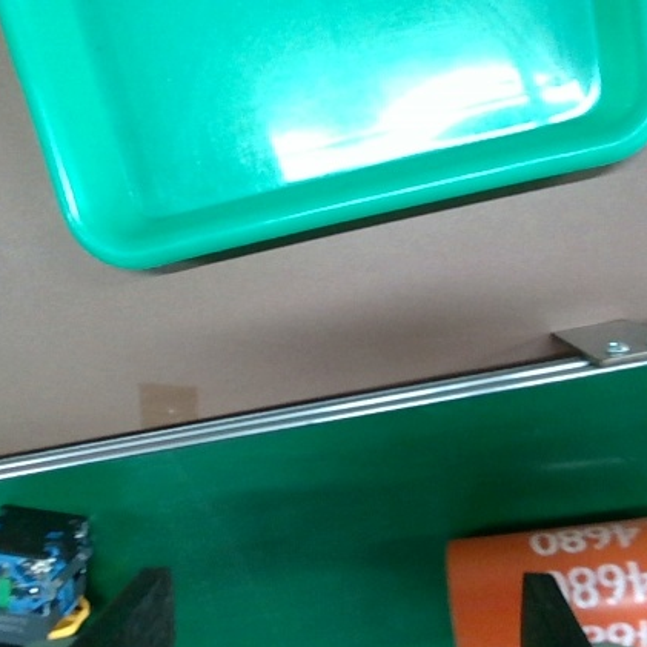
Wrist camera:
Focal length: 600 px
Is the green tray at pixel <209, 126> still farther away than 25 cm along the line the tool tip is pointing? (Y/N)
N.
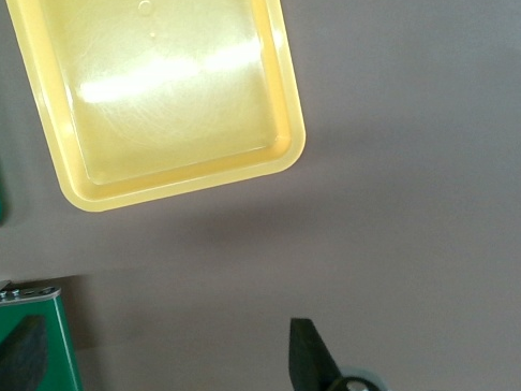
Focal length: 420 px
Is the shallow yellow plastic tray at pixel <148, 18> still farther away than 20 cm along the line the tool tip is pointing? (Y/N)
Y.
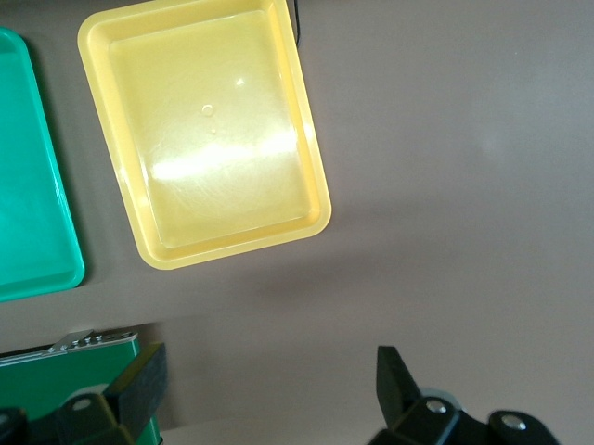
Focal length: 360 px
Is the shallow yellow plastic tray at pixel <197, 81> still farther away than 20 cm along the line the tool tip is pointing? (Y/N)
Y.
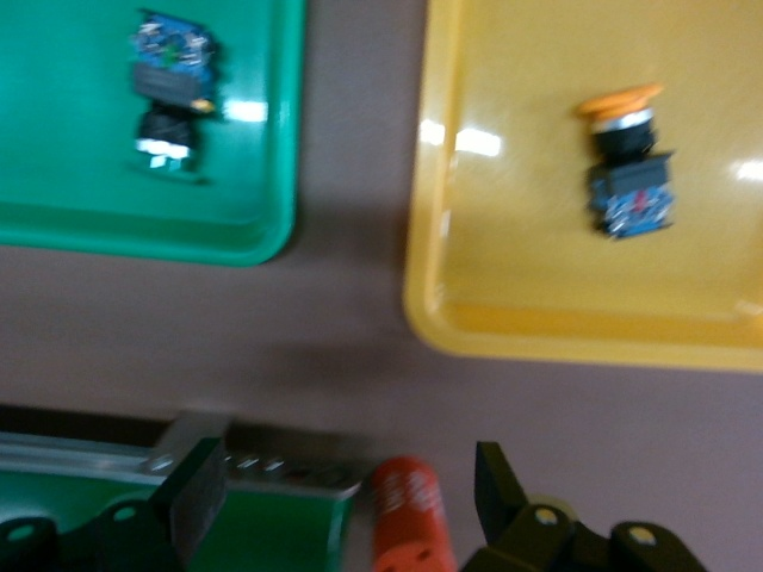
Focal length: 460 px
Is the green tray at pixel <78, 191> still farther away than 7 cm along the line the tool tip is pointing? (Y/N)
Y.
